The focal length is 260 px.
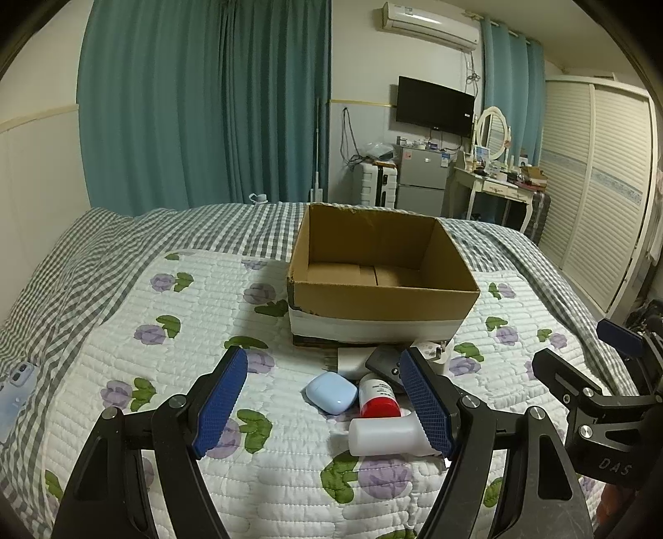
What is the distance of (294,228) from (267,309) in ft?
0.707

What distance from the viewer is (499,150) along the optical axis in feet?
5.677

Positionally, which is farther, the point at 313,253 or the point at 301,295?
the point at 313,253

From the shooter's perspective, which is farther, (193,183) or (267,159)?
(267,159)

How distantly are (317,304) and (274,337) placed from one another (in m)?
0.092

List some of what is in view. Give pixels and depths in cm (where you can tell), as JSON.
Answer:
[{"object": "black remote", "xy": [383, 365], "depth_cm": 25.2}, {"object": "light blue phone", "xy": [17, 390]}, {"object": "pale blue earbud case", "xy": [332, 392], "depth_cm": 24.2}, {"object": "grey checked bedspread", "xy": [249, 226], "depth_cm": 51.8}, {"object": "white bottle", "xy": [383, 438], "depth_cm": 16.0}, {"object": "white flowered quilt", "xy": [199, 315], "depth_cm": 31.7}]

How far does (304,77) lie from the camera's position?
1.650m

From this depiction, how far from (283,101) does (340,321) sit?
2.212m

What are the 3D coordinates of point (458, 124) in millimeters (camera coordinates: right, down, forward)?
(1198, -1403, 1699)

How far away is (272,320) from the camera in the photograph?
0.336 meters

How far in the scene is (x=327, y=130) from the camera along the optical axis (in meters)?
1.904

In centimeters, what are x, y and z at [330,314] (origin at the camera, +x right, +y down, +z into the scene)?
(0.9, 3.3, 26.6)

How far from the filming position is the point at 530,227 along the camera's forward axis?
1797 millimetres

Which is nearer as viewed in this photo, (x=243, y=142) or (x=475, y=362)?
(x=475, y=362)

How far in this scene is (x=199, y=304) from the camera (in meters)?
0.332

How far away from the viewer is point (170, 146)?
3.680ft

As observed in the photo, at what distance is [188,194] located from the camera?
4.734ft

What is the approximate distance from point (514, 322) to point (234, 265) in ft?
1.613
